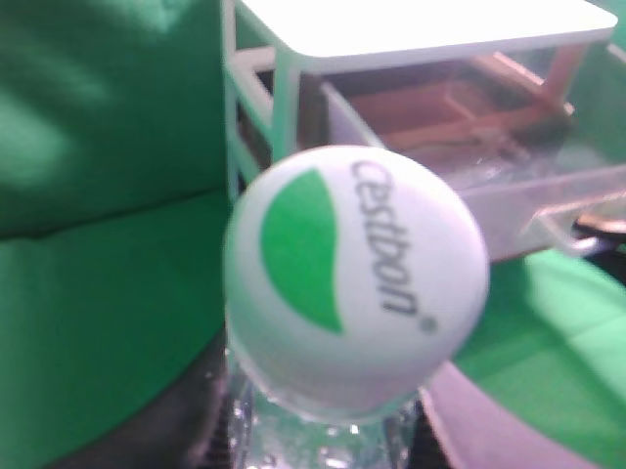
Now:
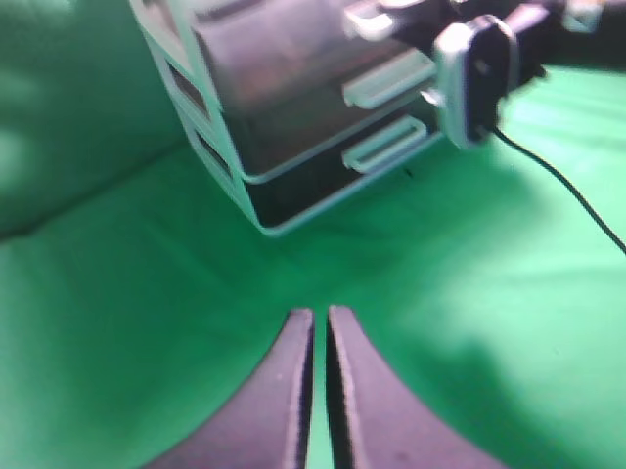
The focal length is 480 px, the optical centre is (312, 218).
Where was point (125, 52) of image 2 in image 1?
[200, 86]
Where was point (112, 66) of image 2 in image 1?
[183, 96]
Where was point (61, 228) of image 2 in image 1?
[75, 236]
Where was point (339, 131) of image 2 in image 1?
hidden
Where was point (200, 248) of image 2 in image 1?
[214, 296]
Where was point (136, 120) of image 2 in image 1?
[186, 151]
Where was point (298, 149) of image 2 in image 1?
hidden
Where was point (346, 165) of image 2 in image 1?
hidden
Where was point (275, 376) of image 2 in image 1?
on the gripper
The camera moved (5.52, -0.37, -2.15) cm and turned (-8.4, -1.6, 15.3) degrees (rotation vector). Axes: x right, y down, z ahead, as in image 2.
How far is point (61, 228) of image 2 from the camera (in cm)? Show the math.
Same point in image 1: (75, 236)
Lens distortion: small
Without the rotation = (75, 236) rotated by (8.4, 1.6, -15.3) degrees = (96, 226)
Parallax in x = 96 - 61 = 35 px
Pixels from centre = 96 - 312 = -216 px
Depth = (focal length * move right - pixels from centre * move ahead) / parallax = (480 * 5.52 - (-216) * (-2.15)) / 35 = (2649.6 - 464.4) / 35 = 2185.2 / 35 = 62.4 cm
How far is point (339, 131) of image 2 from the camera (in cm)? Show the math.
Same point in image 1: hidden, so can't triangulate
Estimated depth ≈ 52.3 cm
